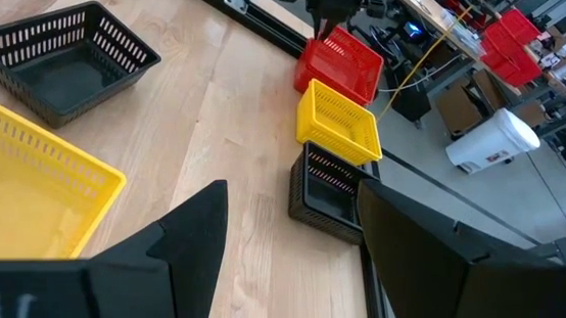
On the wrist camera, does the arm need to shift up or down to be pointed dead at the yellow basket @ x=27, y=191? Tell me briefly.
Down in the wrist-cam view.
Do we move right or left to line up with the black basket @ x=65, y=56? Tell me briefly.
Left for the black basket @ x=65, y=56.
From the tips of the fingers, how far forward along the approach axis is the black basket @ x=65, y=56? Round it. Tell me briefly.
31 cm in the pointing direction.
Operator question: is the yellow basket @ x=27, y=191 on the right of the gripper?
Nope.
